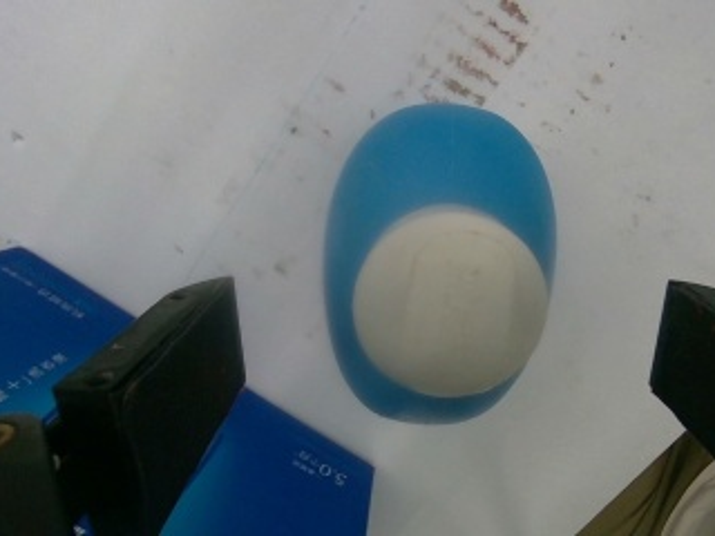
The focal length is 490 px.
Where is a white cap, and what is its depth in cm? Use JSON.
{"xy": [450, 302], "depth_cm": 7.3}
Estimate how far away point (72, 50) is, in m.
0.250
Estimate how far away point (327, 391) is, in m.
0.298
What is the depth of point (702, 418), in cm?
8.4
